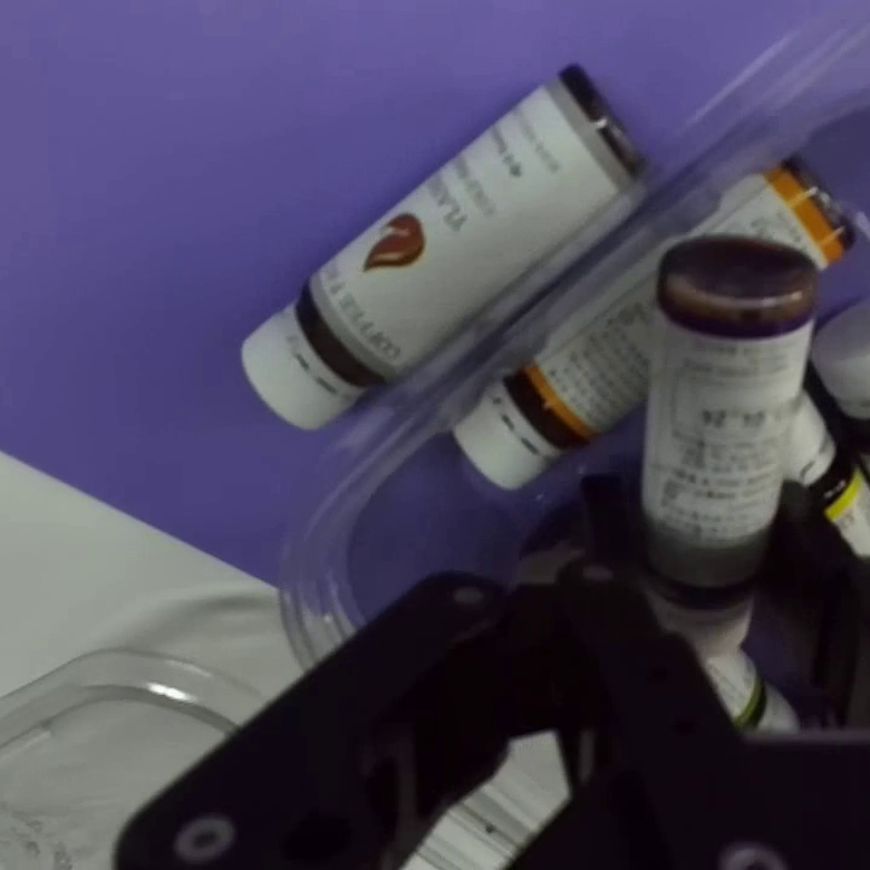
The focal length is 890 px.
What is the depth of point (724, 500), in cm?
14.3
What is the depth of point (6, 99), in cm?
15.6
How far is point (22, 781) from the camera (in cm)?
23.8
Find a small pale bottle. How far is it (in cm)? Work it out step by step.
Position in the image: (730, 422)
Edge pixels: (645, 439), (782, 452)
Span in pixels = sqrt((782 - 645)^2 + (452 - 439)^2) = 138 px
True span: about 2.2 cm
Depth = focal length * true span / span in pixels = 890 * 2.2 / 138 = 14.2 cm
